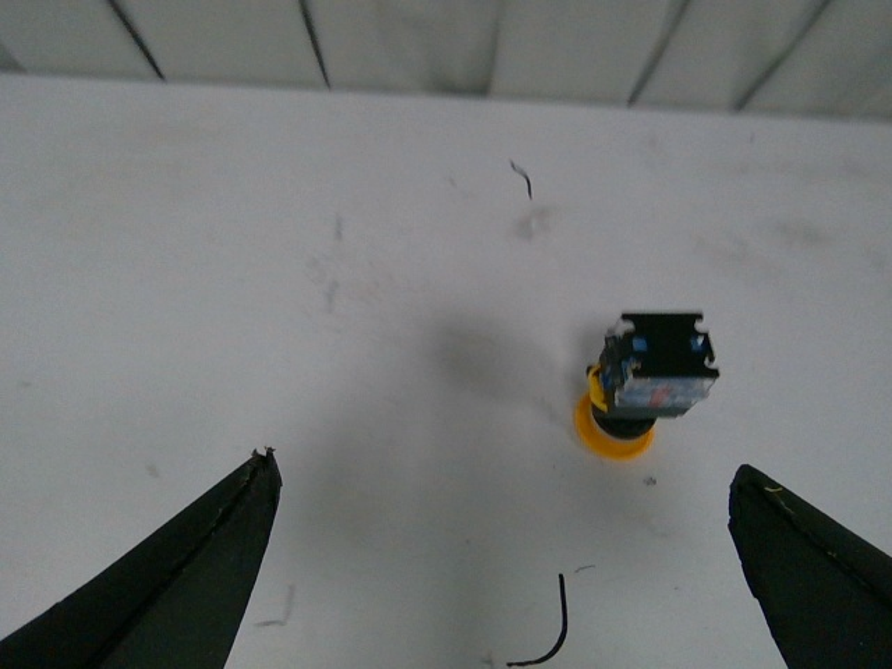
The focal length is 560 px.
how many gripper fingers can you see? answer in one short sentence there are two gripper fingers in view.
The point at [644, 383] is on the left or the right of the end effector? right
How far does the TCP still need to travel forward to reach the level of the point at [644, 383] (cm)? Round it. 11
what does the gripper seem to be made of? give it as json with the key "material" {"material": "black plastic or rubber"}
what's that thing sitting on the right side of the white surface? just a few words small black boxy gadget with a round orange base
